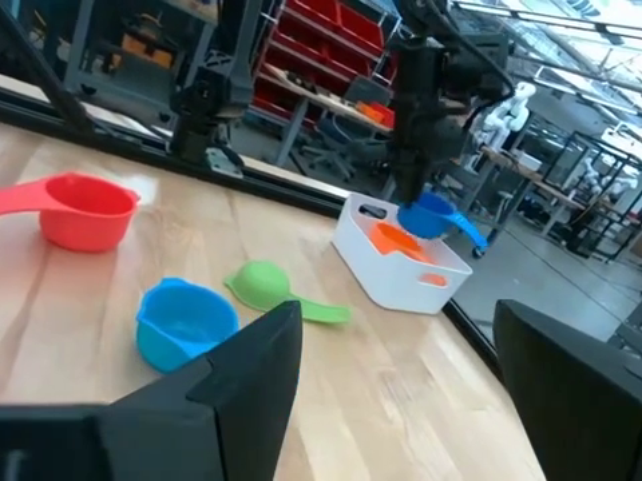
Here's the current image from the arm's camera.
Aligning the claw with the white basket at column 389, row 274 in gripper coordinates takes 0.032 m right and 0.170 m down.
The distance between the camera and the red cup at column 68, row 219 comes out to 0.359 m.
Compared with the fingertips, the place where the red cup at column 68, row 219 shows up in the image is higher.
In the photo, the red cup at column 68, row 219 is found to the left of the gripper.
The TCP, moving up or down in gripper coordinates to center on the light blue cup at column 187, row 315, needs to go 0.123 m down.
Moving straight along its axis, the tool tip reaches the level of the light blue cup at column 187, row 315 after 0.211 m.
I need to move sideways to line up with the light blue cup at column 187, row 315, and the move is 0.146 m left.
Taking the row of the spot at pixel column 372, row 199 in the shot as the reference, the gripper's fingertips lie below it.
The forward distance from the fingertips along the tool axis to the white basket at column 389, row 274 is 0.395 m.
